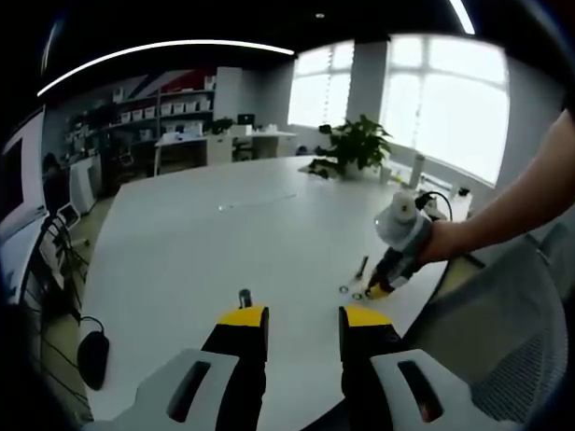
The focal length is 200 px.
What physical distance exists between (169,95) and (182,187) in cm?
483.6

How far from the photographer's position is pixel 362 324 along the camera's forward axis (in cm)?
8.7

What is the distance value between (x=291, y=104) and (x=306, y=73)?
84.4 cm

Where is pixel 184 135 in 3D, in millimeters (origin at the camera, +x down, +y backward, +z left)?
(-1244, -2616, 1625)

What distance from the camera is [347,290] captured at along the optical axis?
0.356 m

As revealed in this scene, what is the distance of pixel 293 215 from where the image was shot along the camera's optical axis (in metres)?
0.624

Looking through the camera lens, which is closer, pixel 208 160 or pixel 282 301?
pixel 282 301

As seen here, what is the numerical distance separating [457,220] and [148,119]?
18.807 ft

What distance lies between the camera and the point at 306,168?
1173 millimetres

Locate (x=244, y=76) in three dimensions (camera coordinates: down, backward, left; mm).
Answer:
(-3874, -4426, 1270)

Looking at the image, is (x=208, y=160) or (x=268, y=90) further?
(x=268, y=90)

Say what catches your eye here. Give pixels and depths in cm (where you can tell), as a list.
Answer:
- mesh chair (512, 328)
- upright stud (244, 298): 25.6 cm

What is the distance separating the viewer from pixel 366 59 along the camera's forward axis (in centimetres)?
220.1

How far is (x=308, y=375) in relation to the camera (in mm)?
206

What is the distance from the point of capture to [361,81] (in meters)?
2.421

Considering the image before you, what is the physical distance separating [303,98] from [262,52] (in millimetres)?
2058

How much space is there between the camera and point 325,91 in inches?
125.62

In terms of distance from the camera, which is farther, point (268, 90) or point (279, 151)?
point (268, 90)
